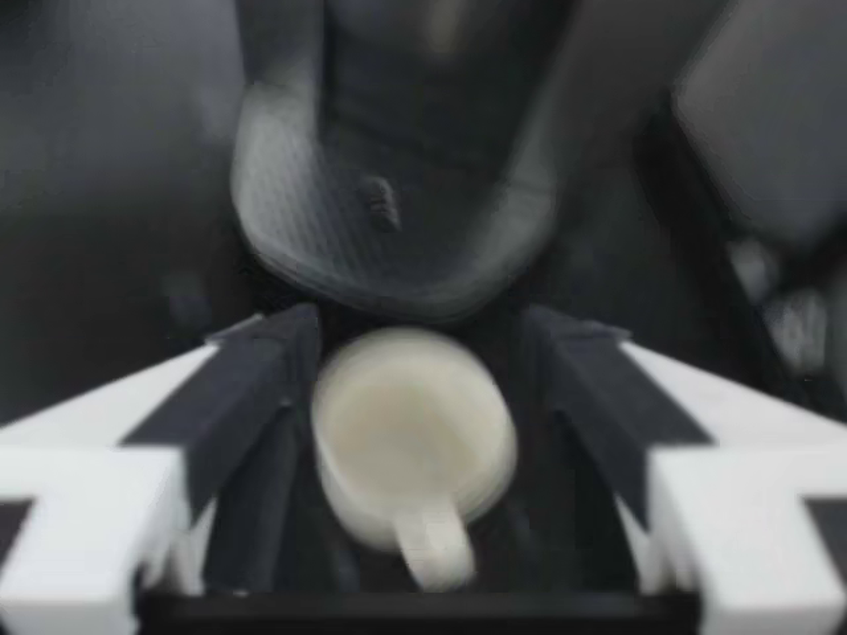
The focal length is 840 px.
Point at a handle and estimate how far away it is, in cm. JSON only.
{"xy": [433, 541], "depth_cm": 40.6}
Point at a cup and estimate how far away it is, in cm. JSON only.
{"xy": [416, 443], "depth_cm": 42.7}
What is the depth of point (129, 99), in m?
0.514
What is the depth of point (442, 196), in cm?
47.0
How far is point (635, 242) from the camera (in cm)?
51.7
